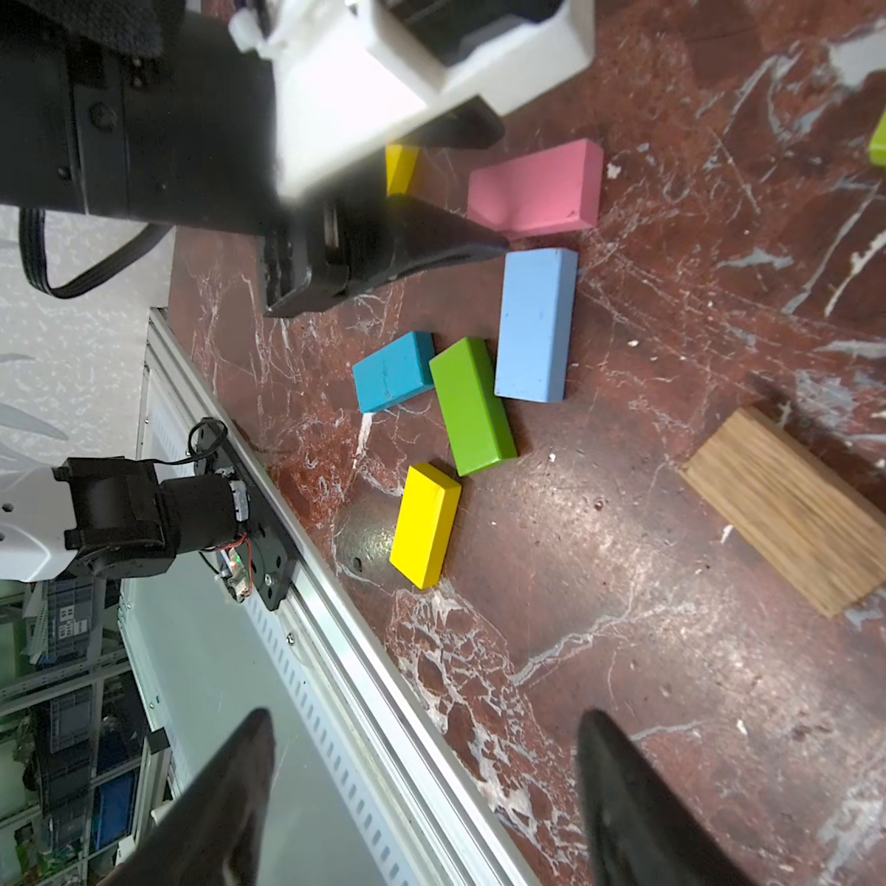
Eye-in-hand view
vertical aim offset for the pink block seen at (535,195), gripper frame: Up 8.2 cm
remaining stroke from the fingertips to the yellow block seen at (432,493): 16.9 cm
gripper tip distance to the wood block seen at (820,533): 13.5 cm
the pink block seen at (535,195) side relative to gripper (left/right): Right
depth of the green block seen at (475,419): 24.5 cm
the green block seen at (475,419) horizontal side vs hand: Right
